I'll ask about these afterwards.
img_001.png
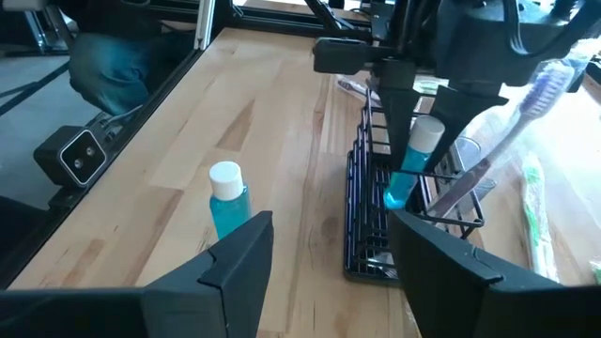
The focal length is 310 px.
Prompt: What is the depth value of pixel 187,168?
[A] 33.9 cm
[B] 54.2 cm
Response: A

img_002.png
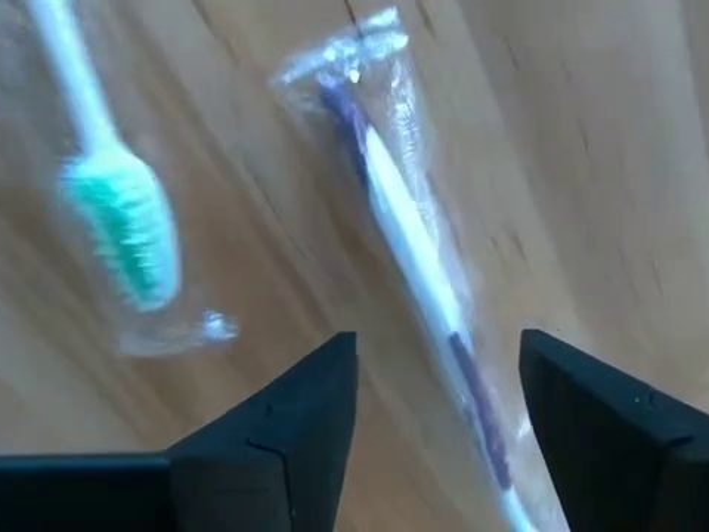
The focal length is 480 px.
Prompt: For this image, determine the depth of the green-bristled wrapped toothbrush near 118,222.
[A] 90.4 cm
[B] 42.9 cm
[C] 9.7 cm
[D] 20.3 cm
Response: C

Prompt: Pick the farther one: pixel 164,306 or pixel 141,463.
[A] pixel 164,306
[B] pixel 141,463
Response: A

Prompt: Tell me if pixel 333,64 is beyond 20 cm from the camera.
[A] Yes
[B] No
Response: B

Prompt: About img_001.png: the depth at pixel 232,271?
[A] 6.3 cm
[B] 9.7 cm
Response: A

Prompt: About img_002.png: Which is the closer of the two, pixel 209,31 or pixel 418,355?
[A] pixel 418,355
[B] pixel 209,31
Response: B

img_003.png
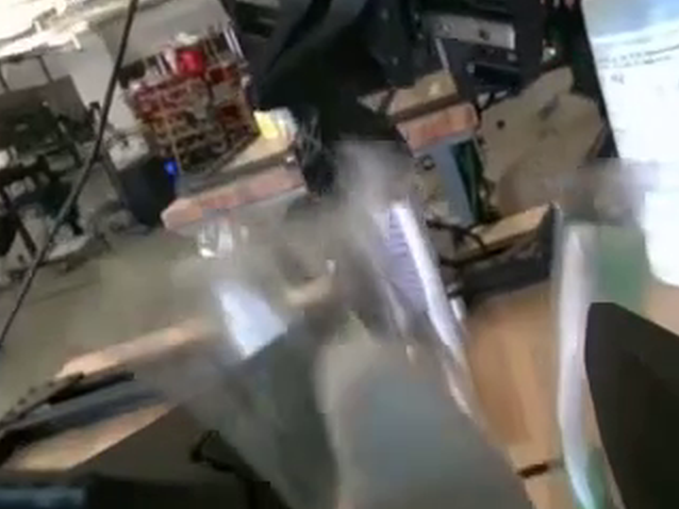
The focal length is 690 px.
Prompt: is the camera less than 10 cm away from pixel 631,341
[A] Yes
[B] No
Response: A

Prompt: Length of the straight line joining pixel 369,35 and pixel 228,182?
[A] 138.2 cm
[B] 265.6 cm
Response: A

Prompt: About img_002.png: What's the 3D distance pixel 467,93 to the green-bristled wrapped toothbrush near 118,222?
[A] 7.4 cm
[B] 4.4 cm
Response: A

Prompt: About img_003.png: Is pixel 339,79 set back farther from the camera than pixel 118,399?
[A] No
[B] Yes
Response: A

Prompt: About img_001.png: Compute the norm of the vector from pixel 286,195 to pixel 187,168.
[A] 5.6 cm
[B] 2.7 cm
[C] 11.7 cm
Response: C

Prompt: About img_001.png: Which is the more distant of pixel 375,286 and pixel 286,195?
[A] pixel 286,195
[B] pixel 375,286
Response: A

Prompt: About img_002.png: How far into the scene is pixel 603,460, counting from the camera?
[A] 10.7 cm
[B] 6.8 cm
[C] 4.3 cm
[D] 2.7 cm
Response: B

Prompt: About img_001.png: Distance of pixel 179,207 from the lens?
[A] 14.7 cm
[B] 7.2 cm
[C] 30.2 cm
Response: C

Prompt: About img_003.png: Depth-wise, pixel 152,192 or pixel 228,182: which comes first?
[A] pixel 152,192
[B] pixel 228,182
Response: B

